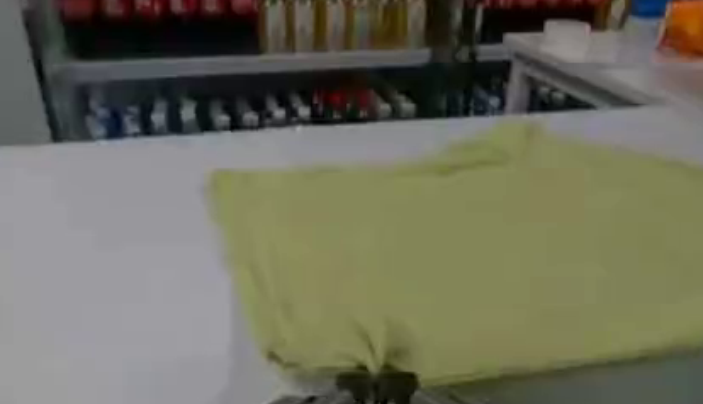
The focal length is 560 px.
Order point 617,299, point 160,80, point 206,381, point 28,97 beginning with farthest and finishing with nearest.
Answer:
point 28,97 → point 160,80 → point 617,299 → point 206,381

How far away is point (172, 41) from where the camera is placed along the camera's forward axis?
1.34 metres

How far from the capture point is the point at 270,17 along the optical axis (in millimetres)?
1357

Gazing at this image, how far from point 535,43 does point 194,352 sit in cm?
118.0

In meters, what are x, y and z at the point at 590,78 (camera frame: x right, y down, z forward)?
(0.460, -0.235, 1.106)

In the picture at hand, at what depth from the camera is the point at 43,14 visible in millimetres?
1176

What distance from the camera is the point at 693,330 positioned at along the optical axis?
0.36 metres

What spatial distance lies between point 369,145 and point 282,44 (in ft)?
2.60

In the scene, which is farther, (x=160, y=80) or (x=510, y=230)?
(x=160, y=80)

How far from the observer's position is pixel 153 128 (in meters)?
1.37

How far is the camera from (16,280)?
410 millimetres

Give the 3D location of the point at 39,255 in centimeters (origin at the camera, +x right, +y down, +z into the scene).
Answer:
(-25.1, 4.3, 44.3)

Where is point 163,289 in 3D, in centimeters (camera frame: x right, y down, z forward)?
(-13.9, 6.5, 40.8)

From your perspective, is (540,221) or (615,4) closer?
(540,221)

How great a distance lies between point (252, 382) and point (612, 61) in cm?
109.7

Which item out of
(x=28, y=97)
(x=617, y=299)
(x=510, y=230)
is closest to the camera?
(x=617, y=299)

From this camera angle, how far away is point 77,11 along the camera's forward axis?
4.049ft

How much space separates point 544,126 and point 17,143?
1703mm

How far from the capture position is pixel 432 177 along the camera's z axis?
1.962ft

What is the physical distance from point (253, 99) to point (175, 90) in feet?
0.69

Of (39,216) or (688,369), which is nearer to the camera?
(688,369)

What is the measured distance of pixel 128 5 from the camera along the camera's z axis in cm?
125.3

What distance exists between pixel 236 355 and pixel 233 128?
3.903 ft
